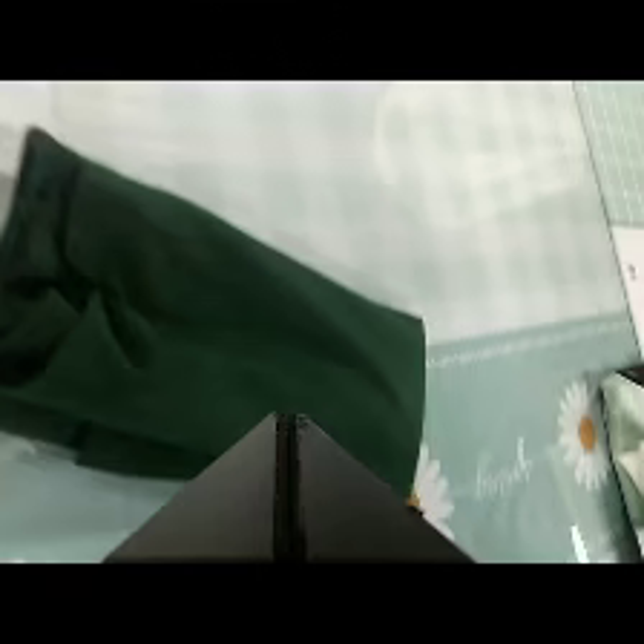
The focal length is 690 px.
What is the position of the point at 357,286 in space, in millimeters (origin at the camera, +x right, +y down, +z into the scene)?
(46, -38, 554)

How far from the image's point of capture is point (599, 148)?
2.965 feet

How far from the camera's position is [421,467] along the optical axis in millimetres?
555

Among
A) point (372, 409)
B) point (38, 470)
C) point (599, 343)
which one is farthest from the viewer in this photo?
point (599, 343)

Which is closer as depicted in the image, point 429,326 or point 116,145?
point 116,145

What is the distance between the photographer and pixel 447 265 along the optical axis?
2.088 ft

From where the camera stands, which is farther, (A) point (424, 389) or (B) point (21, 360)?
(A) point (424, 389)

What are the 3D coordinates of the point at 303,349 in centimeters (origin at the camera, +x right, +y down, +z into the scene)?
(0.2, 1.1, 48.9)

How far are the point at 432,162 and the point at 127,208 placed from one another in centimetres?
34.2

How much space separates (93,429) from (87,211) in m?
0.128

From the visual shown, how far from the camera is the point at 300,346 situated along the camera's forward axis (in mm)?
488

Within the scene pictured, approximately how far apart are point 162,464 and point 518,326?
42.3cm

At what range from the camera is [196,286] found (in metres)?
0.444

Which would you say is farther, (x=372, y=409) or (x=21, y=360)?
(x=372, y=409)

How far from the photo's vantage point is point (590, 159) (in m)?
0.882

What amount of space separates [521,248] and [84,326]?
1.636ft

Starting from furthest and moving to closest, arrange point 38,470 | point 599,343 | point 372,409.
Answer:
point 599,343 > point 372,409 > point 38,470

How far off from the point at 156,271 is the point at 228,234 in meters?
0.056

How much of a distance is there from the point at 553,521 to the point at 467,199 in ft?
1.063

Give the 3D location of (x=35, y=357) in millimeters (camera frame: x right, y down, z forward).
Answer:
(-141, 13, 369)

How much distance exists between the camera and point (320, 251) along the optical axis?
0.535 metres

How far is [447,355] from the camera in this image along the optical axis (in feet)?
1.995

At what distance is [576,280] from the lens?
79.2cm
